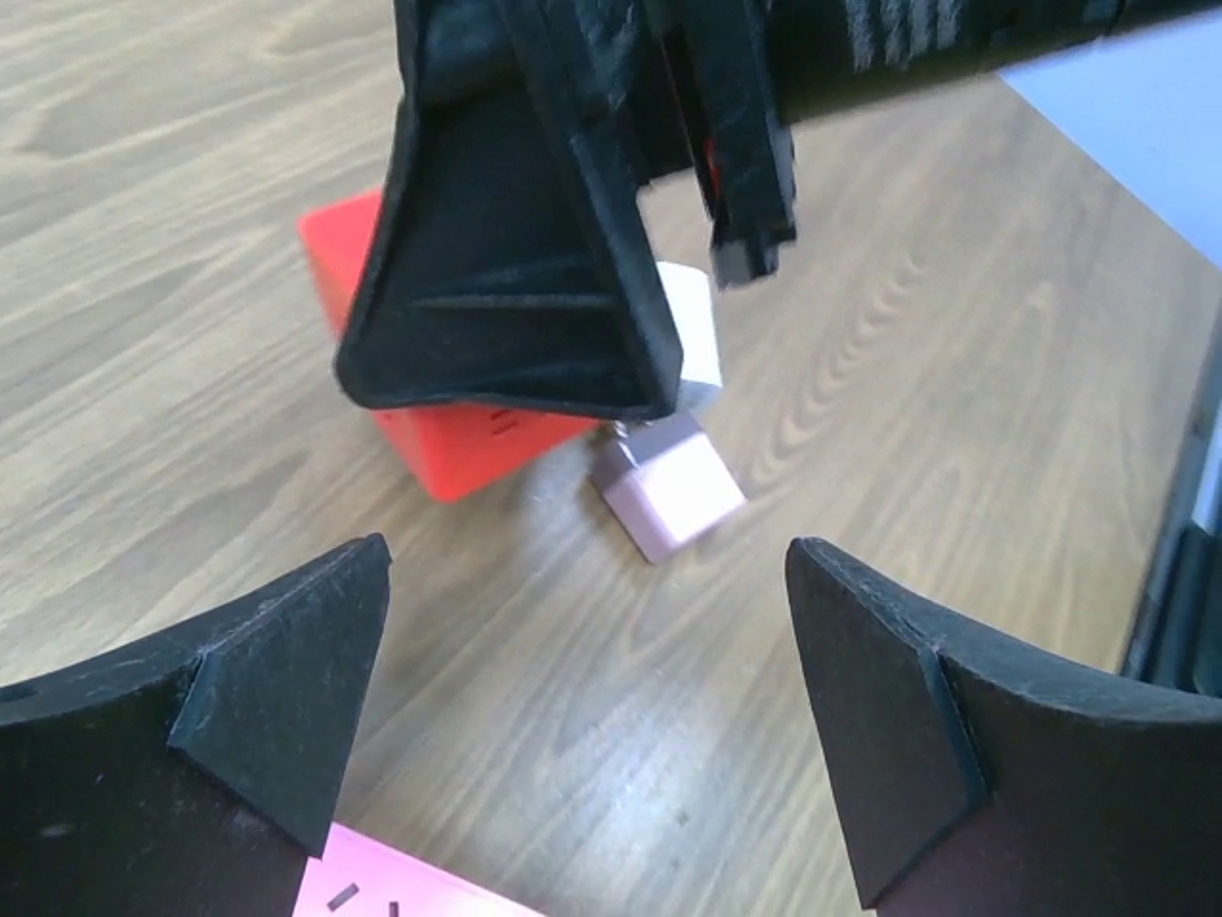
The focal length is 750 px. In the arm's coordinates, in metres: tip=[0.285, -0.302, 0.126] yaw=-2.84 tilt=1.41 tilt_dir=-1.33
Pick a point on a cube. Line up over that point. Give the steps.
Cube: pixel (449, 440)
Where the gripper would land: (487, 678)
Error right in the picture ≈ -0.028 m
Error up in the picture ≈ 0.033 m
Picture right, in the arm's axes = (cos(yaw), sin(yaw)) = (cos(-2.84), sin(-2.84)) = (-0.955, -0.297)
Picture up, in the arm's axes = (-sin(yaw), cos(yaw)) = (0.297, -0.955)
Move = error right * picture right + error up * picture up = -0.028 * (-0.955, -0.297) + 0.033 * (0.297, -0.955) = (0.037, -0.023) m
Goal = tip + move = (0.285, -0.302) + (0.037, -0.023) = (0.322, -0.325) m
Distance to move = sqrt(0.037^2 + (-0.023)^2) = 0.044 m
Already lined up (within 0.02 m)? 0.044 >= 0.02, so no
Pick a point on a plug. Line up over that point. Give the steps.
Plug: pixel (669, 490)
Where the gripper would land: (487, 678)
Error right in the picture ≈ 0.054 m
Error up in the picture ≈ 0.064 m
Picture right, in the arm's axes = (cos(yaw), sin(yaw)) = (cos(-2.84), sin(-2.84)) = (-0.955, -0.297)
Picture up, in the arm's axes = (-sin(yaw), cos(yaw)) = (0.297, -0.955)
Move = error right * picture right + error up * picture up = 0.054 * (-0.955, -0.297) + 0.064 * (0.297, -0.955) = (-0.033, -0.077) m
Goal = tip + move = (0.285, -0.302) + (-0.033, -0.077) = (0.252, -0.379) m
Distance to move = sqrt((-0.033)^2 + (-0.077)^2) = 0.084 m
Already lined up (within 0.02 m)? 0.084 >= 0.02, so no
